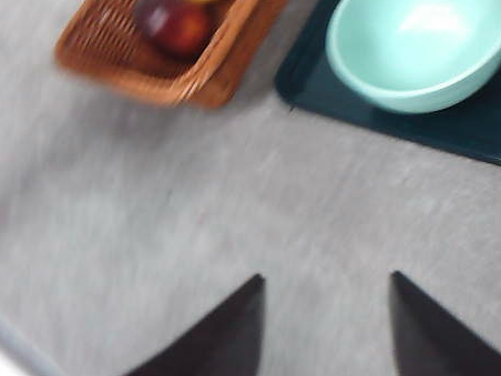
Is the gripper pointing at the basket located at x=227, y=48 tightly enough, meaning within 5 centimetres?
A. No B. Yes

A.

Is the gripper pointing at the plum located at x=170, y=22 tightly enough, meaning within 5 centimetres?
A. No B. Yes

A.

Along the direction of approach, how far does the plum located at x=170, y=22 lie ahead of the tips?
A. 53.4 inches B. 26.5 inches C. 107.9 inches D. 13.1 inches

D.

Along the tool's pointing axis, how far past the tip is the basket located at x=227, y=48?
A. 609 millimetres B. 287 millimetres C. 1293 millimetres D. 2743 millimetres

B.

